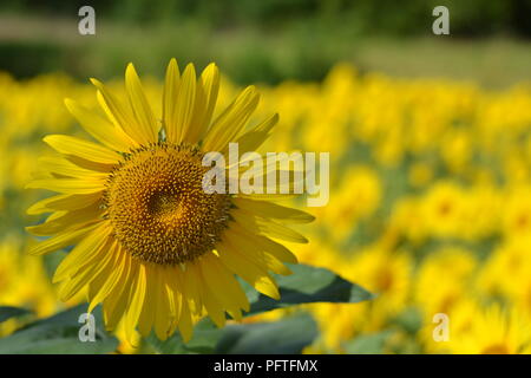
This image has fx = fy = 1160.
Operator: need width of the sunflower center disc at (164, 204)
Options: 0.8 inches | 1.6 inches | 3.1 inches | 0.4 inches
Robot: 3.1 inches
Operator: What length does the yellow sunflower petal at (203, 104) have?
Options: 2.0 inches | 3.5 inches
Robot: 2.0 inches
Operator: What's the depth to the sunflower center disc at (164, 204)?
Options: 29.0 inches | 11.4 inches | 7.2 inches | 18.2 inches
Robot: 29.0 inches
